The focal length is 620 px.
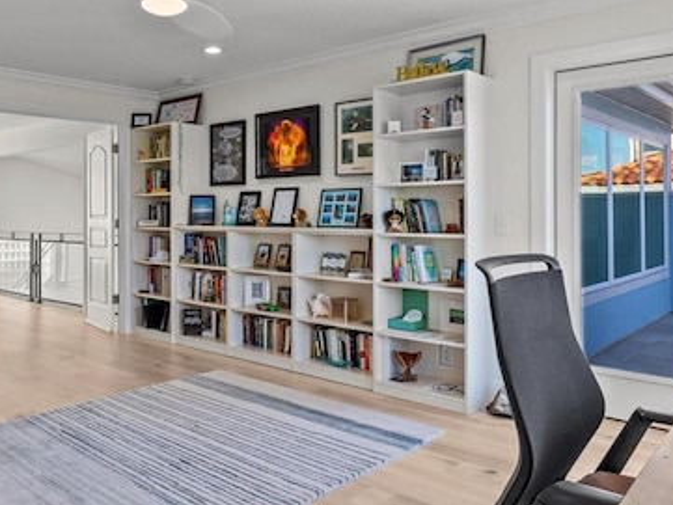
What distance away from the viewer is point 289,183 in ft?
16.0

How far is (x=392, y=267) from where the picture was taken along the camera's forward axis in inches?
162

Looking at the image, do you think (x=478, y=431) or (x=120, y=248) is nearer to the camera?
(x=478, y=431)

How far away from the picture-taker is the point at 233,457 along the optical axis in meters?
2.89

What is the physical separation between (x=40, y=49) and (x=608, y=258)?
3.86 meters

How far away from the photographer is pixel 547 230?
369cm

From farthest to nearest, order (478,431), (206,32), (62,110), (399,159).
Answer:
1. (62,110)
2. (399,159)
3. (478,431)
4. (206,32)

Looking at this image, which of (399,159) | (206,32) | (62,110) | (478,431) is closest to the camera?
(206,32)

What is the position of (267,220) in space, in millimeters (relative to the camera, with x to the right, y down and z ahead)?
(-566, -258, 4927)

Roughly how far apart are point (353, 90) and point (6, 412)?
3091 millimetres

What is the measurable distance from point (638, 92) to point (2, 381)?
13.9 feet

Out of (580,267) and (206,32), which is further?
(580,267)

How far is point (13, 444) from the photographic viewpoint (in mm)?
2899

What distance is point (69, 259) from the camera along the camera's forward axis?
8.12m

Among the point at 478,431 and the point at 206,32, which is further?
the point at 478,431

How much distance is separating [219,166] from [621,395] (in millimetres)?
3398

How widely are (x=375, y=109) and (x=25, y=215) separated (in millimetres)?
7031

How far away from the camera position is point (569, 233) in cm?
371

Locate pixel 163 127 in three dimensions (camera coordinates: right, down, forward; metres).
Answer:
(-1.54, -1.10, 5.26)

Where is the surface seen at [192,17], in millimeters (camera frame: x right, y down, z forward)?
(-655, -1070, 2706)

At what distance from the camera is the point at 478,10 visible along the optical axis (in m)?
3.66

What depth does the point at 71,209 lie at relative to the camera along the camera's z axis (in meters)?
8.53

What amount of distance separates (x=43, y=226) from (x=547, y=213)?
24.7ft
